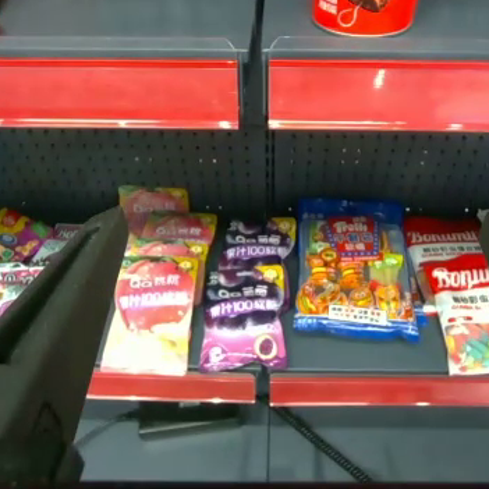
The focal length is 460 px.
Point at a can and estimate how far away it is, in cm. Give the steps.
Location: (354, 10)
Edge pixels: (314, 11), (414, 11)
Size in pixels = 414 - 314 = 100 px
True size ~ 6.1 cm
Depth = focal length * true size / size in pixels = 460 * 6.1 / 100 = 28.1 cm
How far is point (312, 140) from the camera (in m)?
0.65
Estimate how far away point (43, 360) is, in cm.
8.0
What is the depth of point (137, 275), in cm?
62.6
